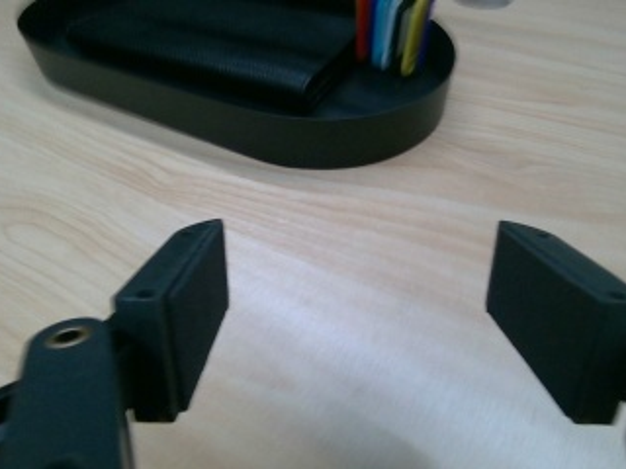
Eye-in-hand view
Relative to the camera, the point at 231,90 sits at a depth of 25.1 cm.
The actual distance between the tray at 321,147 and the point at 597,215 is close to 13.1 cm.
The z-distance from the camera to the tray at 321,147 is 20.3 cm.
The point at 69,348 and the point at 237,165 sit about 16.3 cm from each other.
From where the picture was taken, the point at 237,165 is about 21.8 cm away.
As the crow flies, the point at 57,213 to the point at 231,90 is 11.6 cm.
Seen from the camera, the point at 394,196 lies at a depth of 20.1 cm.
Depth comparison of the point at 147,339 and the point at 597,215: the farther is the point at 597,215.
